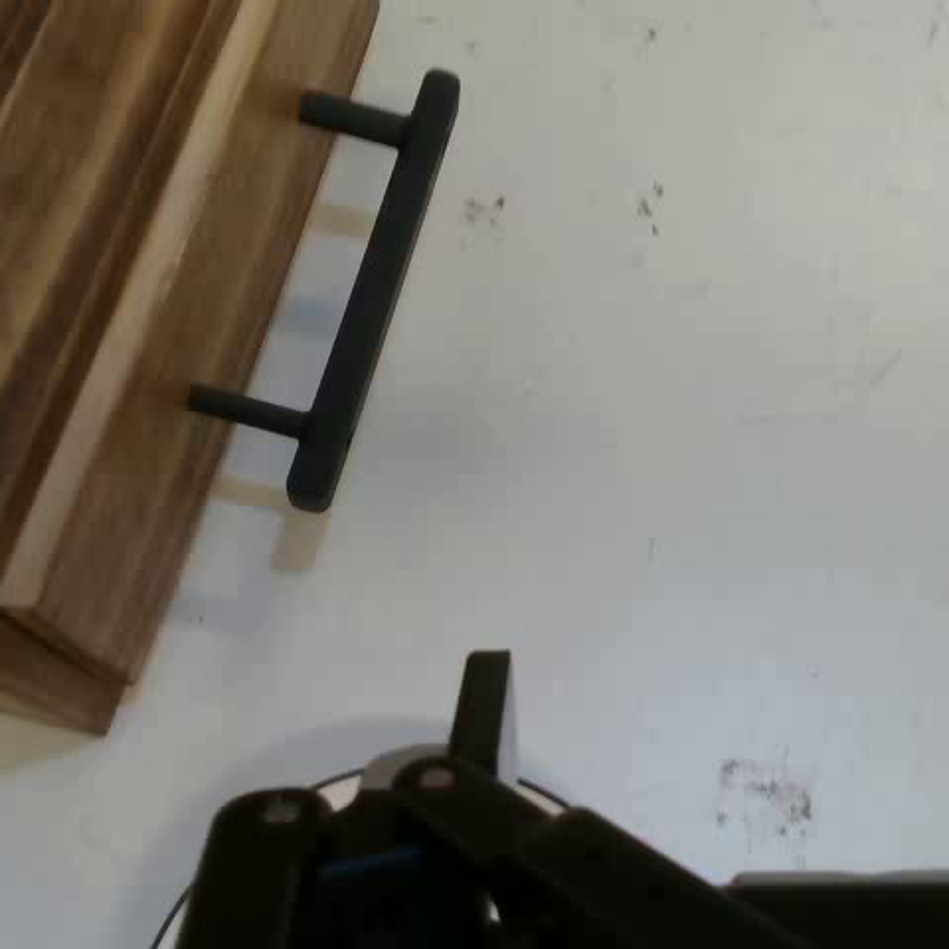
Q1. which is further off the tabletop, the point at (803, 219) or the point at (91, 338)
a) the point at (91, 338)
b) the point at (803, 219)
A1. a

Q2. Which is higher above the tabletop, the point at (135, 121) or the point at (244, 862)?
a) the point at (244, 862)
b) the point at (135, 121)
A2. a

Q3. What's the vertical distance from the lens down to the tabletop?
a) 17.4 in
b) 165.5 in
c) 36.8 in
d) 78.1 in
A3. a

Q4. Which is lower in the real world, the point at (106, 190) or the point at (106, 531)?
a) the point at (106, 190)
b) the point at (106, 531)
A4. b

